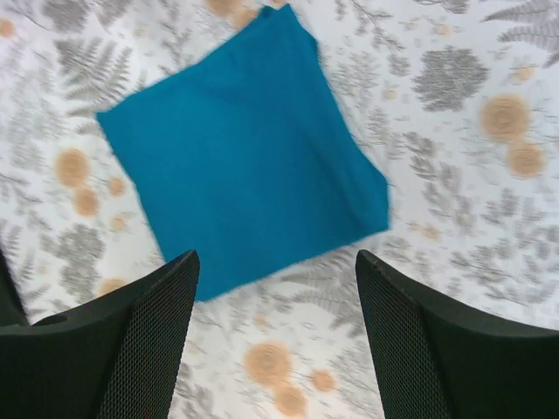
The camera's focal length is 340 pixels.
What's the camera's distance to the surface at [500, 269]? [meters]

The depth is 0.302 m.

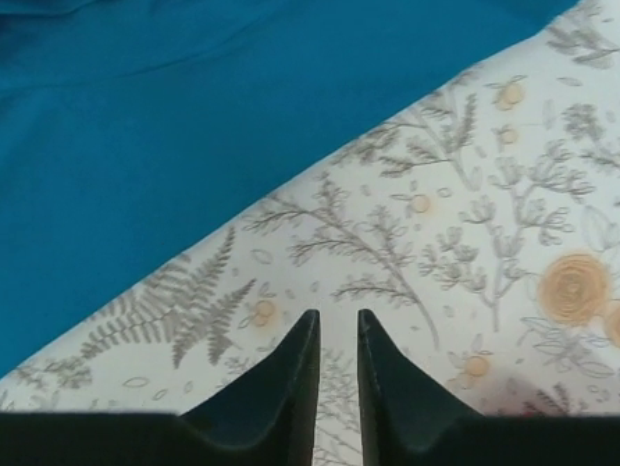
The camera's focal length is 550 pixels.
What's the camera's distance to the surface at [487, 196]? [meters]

The depth is 0.270 m.

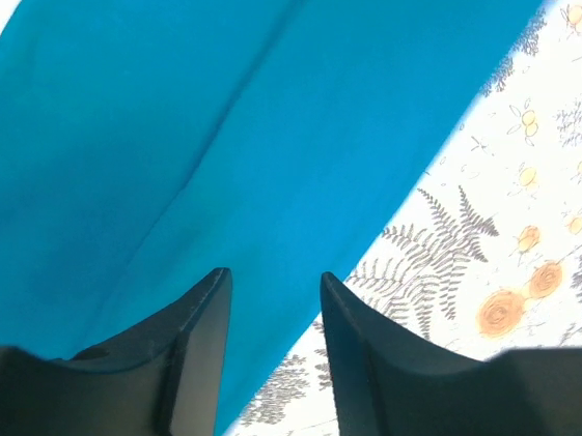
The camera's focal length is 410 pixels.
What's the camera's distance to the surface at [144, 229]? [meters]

The depth is 0.204 m.

